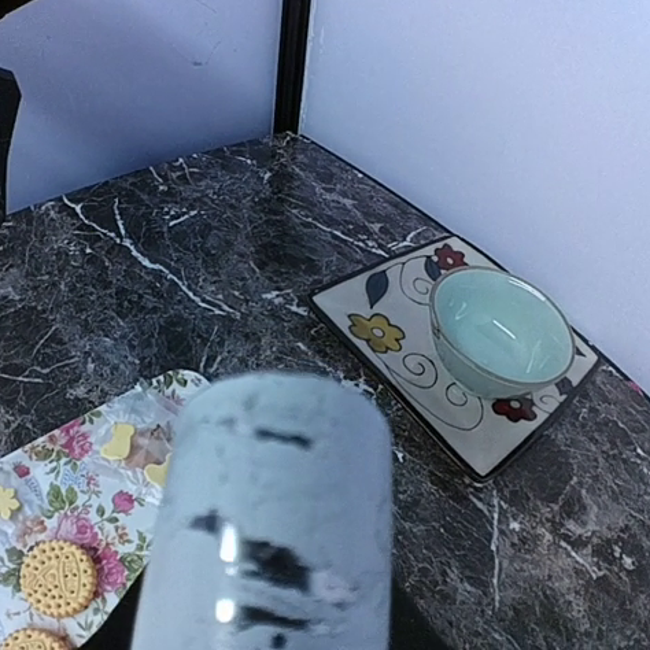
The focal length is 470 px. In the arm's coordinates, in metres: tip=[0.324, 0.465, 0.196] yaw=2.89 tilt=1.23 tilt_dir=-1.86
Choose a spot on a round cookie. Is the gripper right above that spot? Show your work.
Round cookie: pixel (59, 575)
Where the gripper would land: (238, 643)
Offset right in the picture ≈ -0.045 m
Offset up in the picture ≈ -0.009 m, ignoring height (the point only appears above the landing spot because of the viewpoint)
Picture right, in the arm's axes = (cos(yaw), sin(yaw)) = (cos(2.89), sin(2.89)) = (-0.969, 0.249)
Picture up, in the arm's axes = (-sin(yaw), cos(yaw)) = (-0.249, -0.969)
Move = offset right × picture right + offset up × picture up = -0.045 × (-0.969, 0.249) + (-0.009) × (-0.249, -0.969) = (0.046, -0.002) m
Target = tip + move = (0.324, 0.465) + (0.046, -0.002) = (0.370, 0.463) m
Distance to move = √(0.046² + (-0.002)²) = 0.046 m
Lined up (within 0.02 m)? 0.046 ≥ 0.02, so no
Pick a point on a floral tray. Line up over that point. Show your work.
Floral tray: pixel (89, 499)
Where the gripper would land: (238, 643)
Offset right in the picture ≈ -0.098 m
Offset up in the picture ≈ 0.083 m
Picture right, in the arm's axes = (cos(yaw), sin(yaw)) = (cos(2.89), sin(2.89)) = (-0.969, 0.249)
Picture up, in the arm's axes = (-sin(yaw), cos(yaw)) = (-0.249, -0.969)
Move = offset right × picture right + offset up × picture up = -0.098 × (-0.969, 0.249) + 0.083 × (-0.249, -0.969) = (0.074, -0.105) m
Target = tip + move = (0.324, 0.465) + (0.074, -0.105) = (0.398, 0.360) m
Distance to move = √(0.074² + (-0.105)²) = 0.128 m
Lined up to begin with (within 0.02 m)? 0.128 ≥ 0.02, so no
